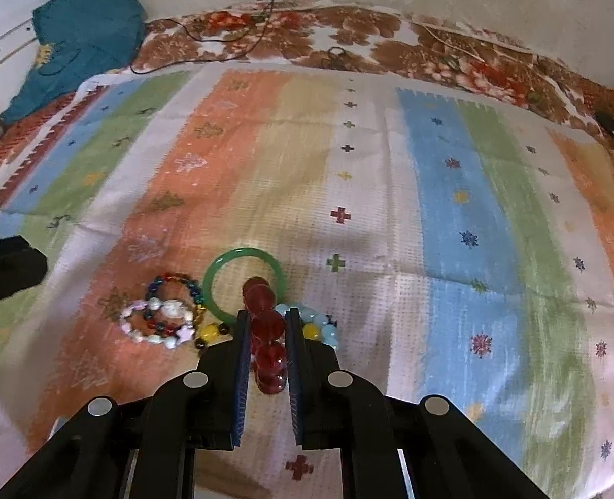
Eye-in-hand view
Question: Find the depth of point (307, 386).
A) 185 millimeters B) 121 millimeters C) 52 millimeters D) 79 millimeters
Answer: D

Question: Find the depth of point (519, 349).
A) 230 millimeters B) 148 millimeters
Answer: A

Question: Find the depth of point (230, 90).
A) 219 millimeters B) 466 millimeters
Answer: B

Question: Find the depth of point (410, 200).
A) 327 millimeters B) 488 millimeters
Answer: A

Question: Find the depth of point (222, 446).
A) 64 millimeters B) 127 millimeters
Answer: A

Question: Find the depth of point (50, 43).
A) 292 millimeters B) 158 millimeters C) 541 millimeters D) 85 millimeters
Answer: C

